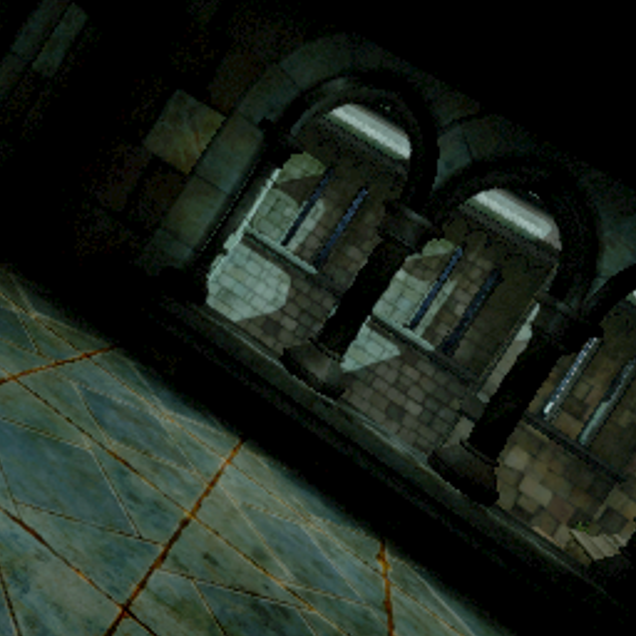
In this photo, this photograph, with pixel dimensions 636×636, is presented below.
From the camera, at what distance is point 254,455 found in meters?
4.34

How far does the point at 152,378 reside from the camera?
439 centimetres

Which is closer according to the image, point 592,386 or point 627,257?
point 627,257

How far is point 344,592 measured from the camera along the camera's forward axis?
3.45 m

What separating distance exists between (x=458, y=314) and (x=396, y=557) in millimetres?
16189

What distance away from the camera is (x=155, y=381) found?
4.38 m

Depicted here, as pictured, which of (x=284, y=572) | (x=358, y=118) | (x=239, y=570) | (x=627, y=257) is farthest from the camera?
(x=358, y=118)

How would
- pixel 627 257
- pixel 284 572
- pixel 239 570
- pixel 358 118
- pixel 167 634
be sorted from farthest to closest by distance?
1. pixel 358 118
2. pixel 627 257
3. pixel 284 572
4. pixel 239 570
5. pixel 167 634

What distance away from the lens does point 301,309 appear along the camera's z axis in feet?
66.6

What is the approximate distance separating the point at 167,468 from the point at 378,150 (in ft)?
56.7

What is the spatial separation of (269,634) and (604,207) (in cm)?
293

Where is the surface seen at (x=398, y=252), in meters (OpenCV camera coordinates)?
(0.44, -0.41, 4.66)

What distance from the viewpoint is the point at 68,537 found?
2351 millimetres

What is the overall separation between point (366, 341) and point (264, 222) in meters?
3.87

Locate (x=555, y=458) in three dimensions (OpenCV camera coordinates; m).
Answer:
(5.31, 2.99, 20.30)

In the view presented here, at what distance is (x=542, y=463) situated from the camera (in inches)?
799

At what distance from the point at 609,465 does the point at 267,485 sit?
17602 mm

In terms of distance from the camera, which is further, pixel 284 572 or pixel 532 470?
pixel 532 470

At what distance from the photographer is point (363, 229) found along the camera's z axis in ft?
66.3

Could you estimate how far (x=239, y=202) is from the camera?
15.2ft

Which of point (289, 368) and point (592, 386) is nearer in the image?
point (289, 368)

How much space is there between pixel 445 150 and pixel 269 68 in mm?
1117

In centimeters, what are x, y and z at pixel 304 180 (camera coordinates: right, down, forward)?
(-38, -361, 2021)
